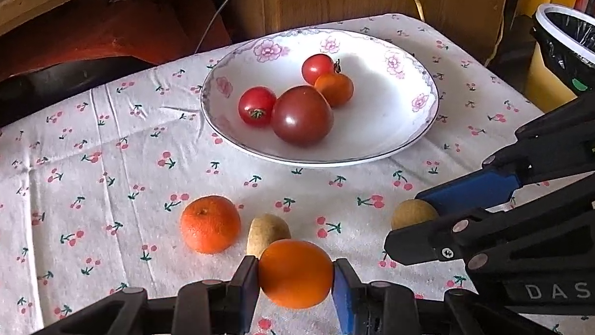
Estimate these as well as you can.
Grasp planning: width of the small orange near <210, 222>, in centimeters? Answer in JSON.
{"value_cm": 3}
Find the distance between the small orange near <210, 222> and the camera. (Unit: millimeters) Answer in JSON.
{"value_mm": 195}
